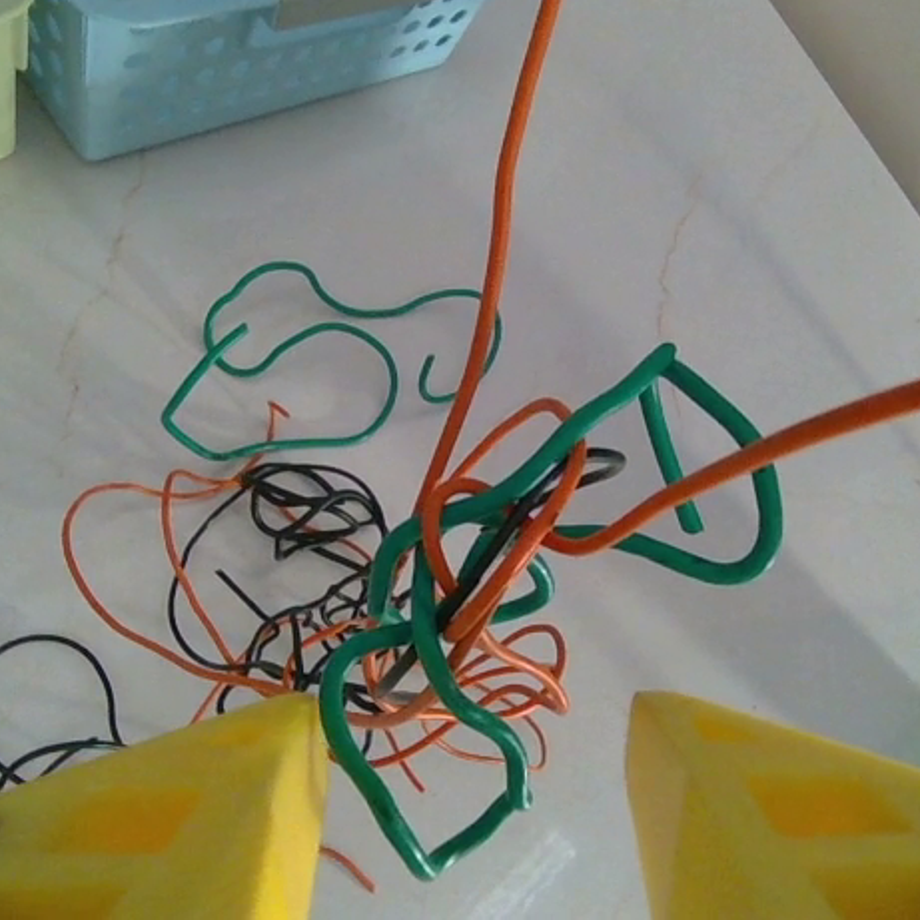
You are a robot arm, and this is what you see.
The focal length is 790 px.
Query: What's the left-right, up-down, front-back correction to get the jaws on the blue basket at pixel (150, 52)? No need to be exact.
Result: 4 inches left / 3 inches up / 8 inches forward.
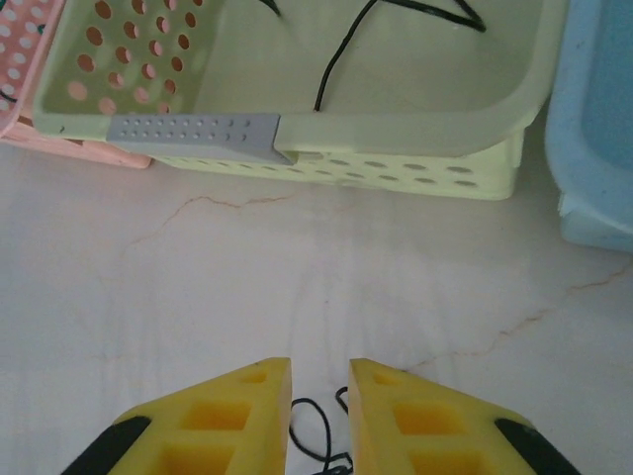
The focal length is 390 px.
Query: What's the left-right, up-down, front-back correction to get the jaws on the pink basket at pixel (27, 20)? No need to be exact.
Result: 10 inches left / 4 inches up / 12 inches forward.
